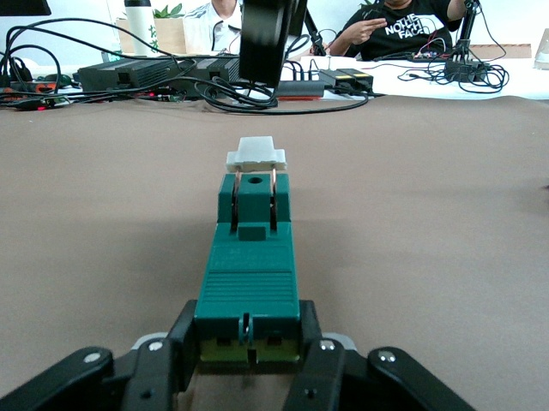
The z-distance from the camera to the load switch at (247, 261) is 16.1 centimetres.
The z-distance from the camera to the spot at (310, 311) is 14.6 centimetres.
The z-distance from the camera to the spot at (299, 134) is 43.3 centimetres.
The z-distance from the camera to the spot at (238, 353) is 14.0 centimetres.
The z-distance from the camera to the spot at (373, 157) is 35.6 centimetres.
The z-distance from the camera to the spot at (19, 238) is 23.6 centimetres.
